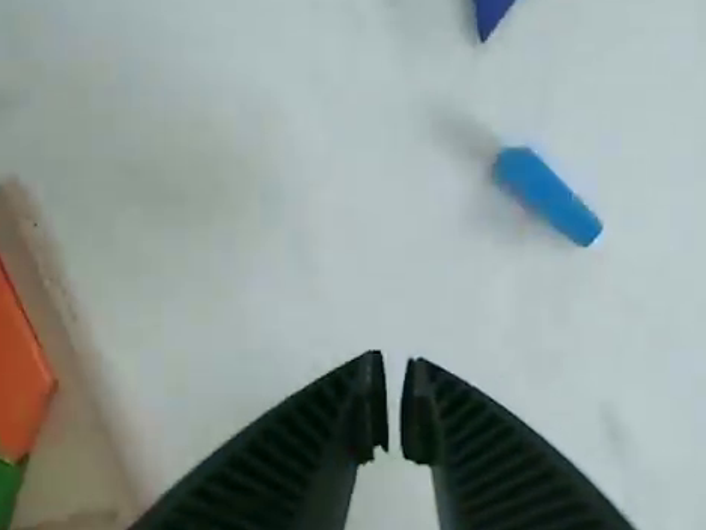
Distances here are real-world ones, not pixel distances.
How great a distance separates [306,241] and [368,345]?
38 mm

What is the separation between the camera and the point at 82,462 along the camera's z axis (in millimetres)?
233

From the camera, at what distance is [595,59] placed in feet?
0.563

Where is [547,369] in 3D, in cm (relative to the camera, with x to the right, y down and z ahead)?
(5.9, 3.2, 20.6)

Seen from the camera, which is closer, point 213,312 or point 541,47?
point 541,47

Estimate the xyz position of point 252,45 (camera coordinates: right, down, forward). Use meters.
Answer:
(-0.026, -0.058, 0.183)

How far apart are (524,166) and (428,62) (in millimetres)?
37

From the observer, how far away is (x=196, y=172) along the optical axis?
197 mm

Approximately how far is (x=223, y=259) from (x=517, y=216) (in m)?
0.087

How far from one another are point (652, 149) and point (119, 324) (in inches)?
6.43

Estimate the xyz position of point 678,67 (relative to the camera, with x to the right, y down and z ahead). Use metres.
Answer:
(0.083, -0.050, 0.170)

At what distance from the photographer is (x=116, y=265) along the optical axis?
0.209 m

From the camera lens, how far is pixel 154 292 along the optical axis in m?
0.212

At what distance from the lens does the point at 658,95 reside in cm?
17.3

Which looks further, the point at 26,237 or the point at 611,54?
the point at 26,237

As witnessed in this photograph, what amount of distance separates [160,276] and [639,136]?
0.142 meters

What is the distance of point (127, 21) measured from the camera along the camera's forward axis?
0.607ft

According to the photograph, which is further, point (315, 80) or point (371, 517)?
point (371, 517)

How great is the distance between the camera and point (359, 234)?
196 mm

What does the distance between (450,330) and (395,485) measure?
0.207 feet

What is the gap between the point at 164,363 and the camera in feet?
0.721
